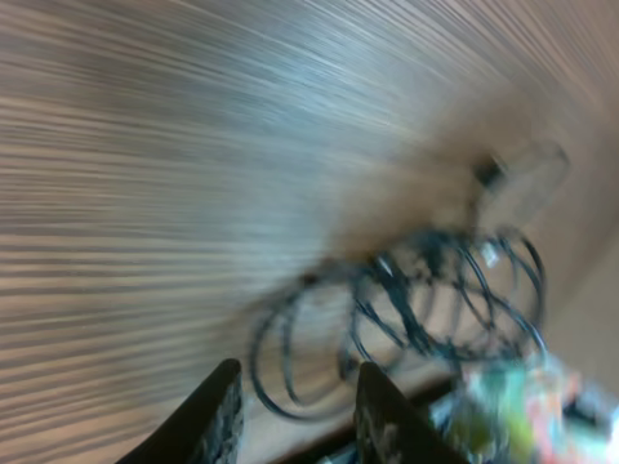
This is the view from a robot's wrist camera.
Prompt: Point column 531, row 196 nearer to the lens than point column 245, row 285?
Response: Nope.

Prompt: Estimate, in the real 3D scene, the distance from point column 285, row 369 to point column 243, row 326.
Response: 6.8 centimetres.

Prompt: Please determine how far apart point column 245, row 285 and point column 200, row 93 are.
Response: 9.4 centimetres.

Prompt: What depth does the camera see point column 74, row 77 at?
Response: 10.7 centimetres.

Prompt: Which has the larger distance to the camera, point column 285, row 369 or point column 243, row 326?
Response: Point column 285, row 369.

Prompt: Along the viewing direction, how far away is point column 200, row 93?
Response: 13.1 centimetres.

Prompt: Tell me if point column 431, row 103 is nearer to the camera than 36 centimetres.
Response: Yep.

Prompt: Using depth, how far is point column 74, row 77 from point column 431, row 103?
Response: 15.8 centimetres.

